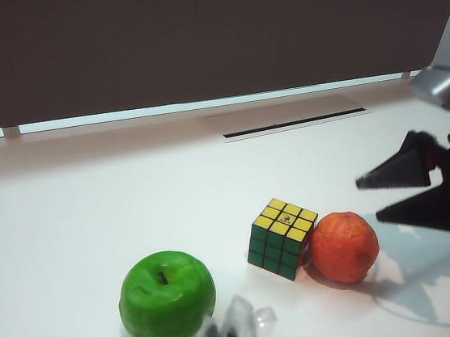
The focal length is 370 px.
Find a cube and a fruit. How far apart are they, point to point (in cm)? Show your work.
Cube: at (282, 229), depth ≈ 38.2 cm
Fruit: at (167, 296), depth ≈ 28.5 cm
Gap across the image ≈ 10.6 cm
Depth gap = 38.2 - 28.5 = 9.7 cm
Straight-line distance = √(gap across the image² + depth gap²) = √(10.6² + 9.7²) = 14.4 cm
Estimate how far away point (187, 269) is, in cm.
31.0
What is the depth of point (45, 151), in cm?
56.8
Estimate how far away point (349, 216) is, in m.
0.392
